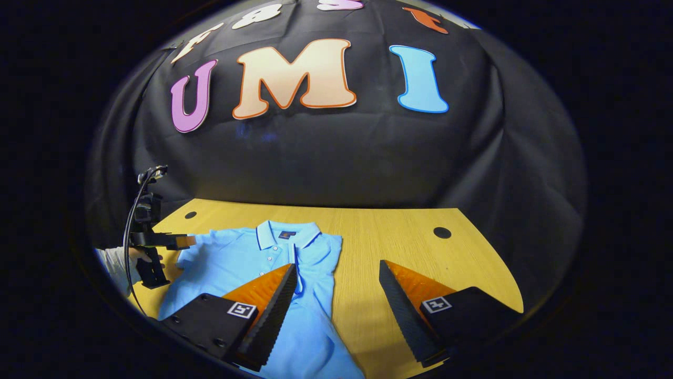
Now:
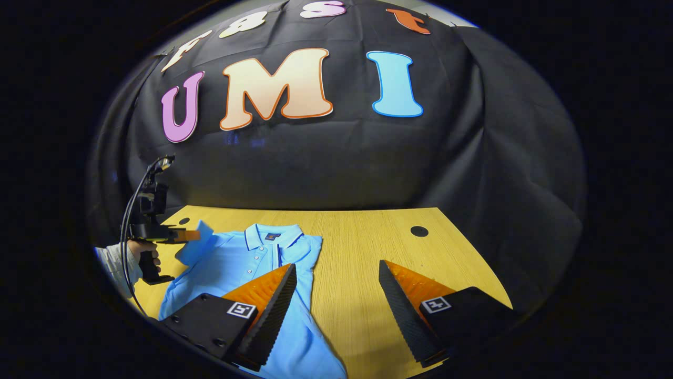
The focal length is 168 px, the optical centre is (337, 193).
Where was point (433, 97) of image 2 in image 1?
[457, 94]
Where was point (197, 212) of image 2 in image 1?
[205, 206]
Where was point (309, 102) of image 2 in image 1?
[331, 91]
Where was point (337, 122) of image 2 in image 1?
[360, 114]
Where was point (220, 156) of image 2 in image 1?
[232, 147]
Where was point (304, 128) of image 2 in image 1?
[325, 119]
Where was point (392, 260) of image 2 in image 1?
[416, 262]
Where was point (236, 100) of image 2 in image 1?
[251, 88]
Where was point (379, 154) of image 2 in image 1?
[404, 150]
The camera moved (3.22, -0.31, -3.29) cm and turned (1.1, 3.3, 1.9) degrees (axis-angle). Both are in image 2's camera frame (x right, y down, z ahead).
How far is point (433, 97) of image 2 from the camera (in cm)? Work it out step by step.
Same point in image 1: (457, 94)
Lens distortion: too large to triangulate
Depth by eye ≈ 39.9 cm
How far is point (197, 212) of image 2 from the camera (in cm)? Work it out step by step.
Same point in image 1: (205, 206)
Lens distortion: too large to triangulate
Depth by eye ≈ 51.1 cm
